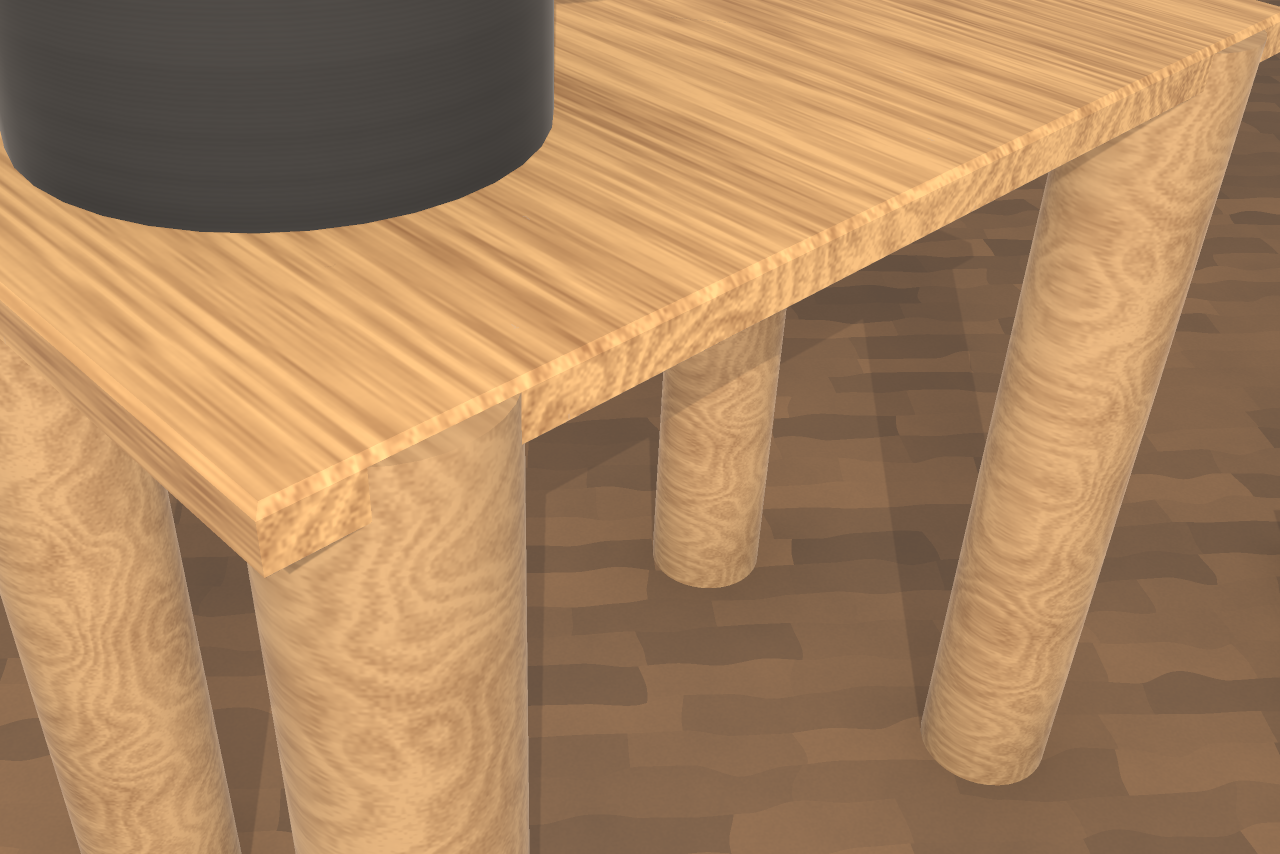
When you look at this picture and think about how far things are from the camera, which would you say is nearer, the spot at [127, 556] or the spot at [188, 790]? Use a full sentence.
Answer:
The spot at [127, 556] and the spot at [188, 790] differ in depth, and the closer of them is the spot at [127, 556].
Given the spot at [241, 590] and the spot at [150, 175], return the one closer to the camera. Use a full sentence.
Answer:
In the depth comparison of the spot at [241, 590] and the spot at [150, 175], the closer one is the spot at [150, 175].
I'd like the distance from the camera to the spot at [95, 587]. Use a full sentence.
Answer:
The spot at [95, 587] is at a depth of 209 millimetres.
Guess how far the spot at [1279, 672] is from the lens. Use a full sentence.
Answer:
The distance between the lens and the spot at [1279, 672] is 338 millimetres.
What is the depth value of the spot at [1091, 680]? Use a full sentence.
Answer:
Relative to the camera, the spot at [1091, 680] sits at a depth of 333 millimetres.
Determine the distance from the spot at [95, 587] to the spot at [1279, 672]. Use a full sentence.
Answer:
In the real scene, the spot at [95, 587] and the spot at [1279, 672] are separated by 275 millimetres, point to point.
